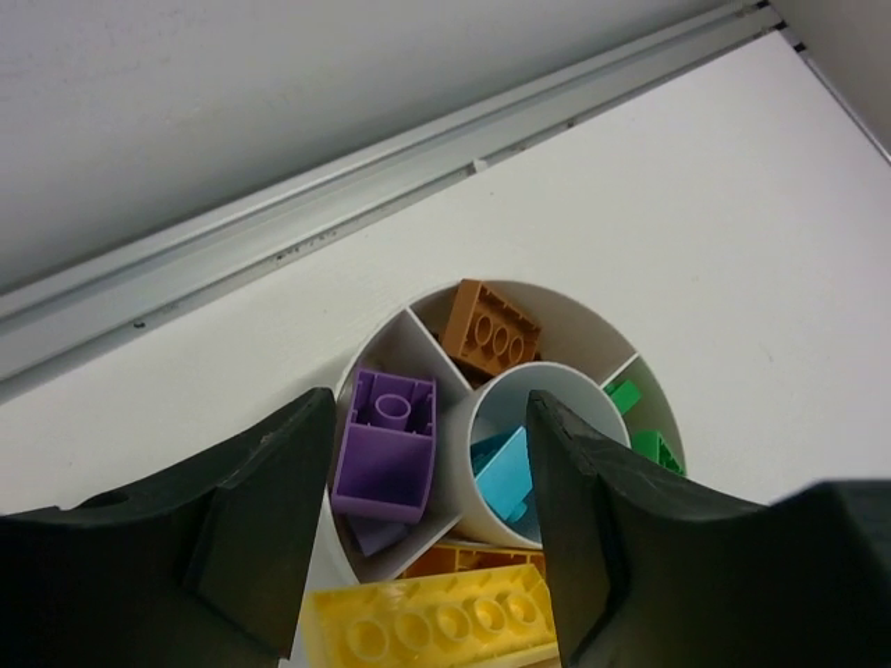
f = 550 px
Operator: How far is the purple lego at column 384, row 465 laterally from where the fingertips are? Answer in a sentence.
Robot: Relative to the jaws, the side-to-side position of the purple lego at column 384, row 465 is 1.6 centimeters left.
